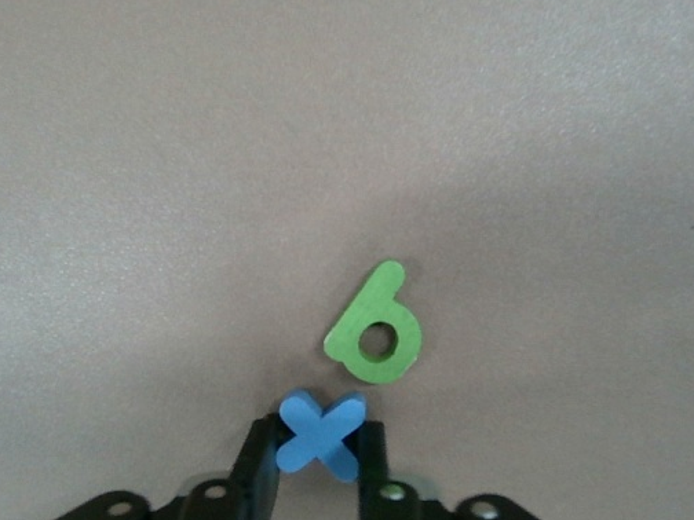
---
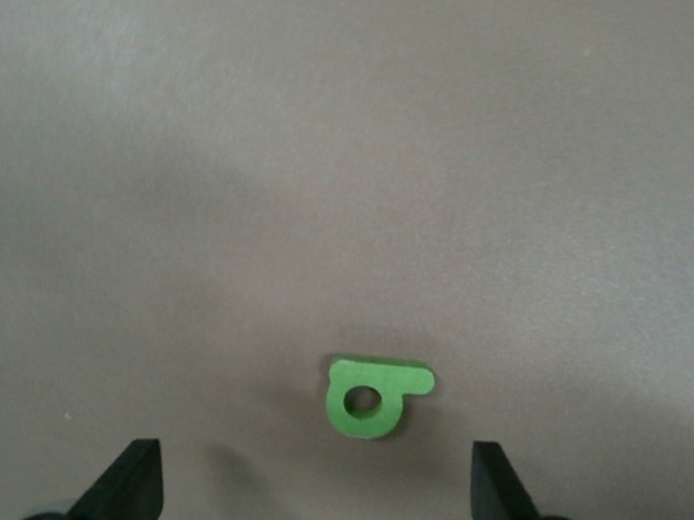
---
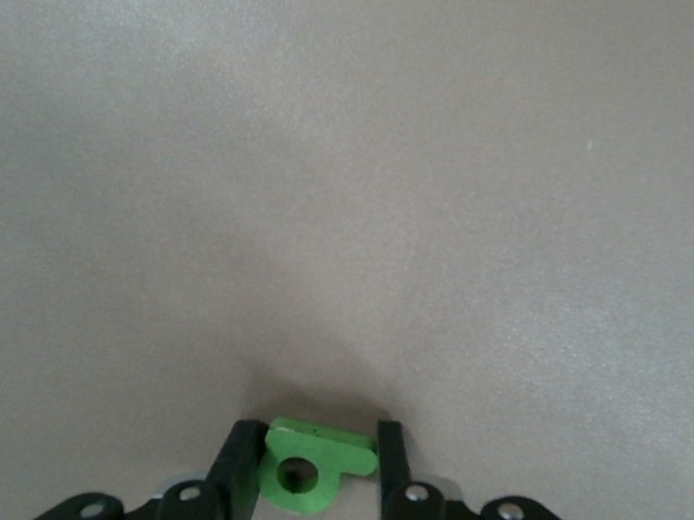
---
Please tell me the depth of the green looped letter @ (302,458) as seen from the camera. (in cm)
15.1 cm
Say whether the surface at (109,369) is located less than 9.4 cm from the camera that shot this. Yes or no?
no
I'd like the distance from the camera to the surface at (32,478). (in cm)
15.6 cm
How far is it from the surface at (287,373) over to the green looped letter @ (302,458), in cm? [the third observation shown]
2.4 cm
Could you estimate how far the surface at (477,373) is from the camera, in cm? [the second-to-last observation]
16.9 cm
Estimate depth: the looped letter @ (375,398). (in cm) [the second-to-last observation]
16.8 cm
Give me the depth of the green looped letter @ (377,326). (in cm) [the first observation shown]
15.3 cm
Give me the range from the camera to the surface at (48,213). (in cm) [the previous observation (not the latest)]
17.1 cm
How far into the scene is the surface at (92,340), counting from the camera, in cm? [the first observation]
15.7 cm
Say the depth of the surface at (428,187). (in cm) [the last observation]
15.4 cm
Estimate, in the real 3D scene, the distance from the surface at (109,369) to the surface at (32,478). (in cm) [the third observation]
4.0 cm
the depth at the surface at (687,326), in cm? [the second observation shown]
16.7 cm
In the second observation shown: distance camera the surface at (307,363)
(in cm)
17.0 cm
